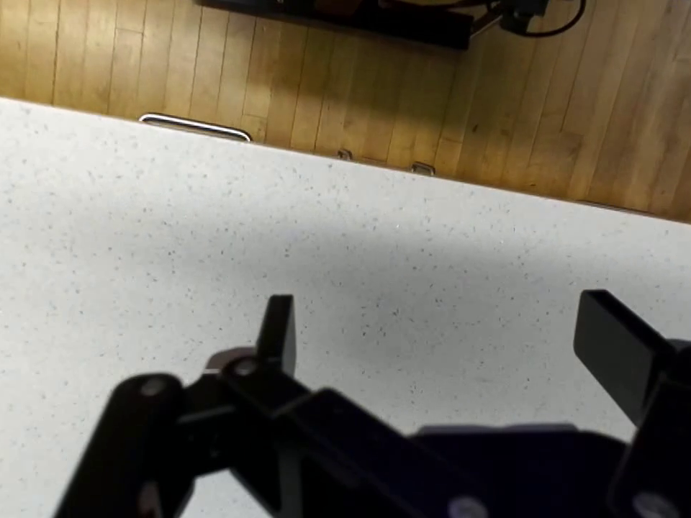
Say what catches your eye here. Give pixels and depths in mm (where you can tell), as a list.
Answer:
- metal handle (195, 125)
- wood-plank floor (339, 80): 1205 mm

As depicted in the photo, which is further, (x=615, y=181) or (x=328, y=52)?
(x=615, y=181)

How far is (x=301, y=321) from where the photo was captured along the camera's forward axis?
1.372ft

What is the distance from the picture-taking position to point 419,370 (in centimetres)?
44.1

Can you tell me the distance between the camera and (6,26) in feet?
3.626

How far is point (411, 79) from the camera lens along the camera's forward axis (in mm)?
1223

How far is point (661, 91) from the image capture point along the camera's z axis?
1.301 meters

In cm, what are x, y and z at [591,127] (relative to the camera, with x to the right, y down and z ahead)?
(60.5, -32.4, 130.2)

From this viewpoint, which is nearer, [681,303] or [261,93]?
[681,303]

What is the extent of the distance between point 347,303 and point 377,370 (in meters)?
0.065

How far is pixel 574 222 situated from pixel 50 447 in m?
0.457

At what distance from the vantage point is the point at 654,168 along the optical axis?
134.9 centimetres

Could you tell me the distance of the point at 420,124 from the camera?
125.1cm

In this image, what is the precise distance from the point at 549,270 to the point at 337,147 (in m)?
0.875

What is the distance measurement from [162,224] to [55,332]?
0.387ft

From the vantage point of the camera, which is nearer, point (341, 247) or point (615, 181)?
point (341, 247)

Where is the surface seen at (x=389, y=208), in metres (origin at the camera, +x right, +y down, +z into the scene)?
(0.034, -0.039, 0.404)

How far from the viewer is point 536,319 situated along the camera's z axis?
0.442 m
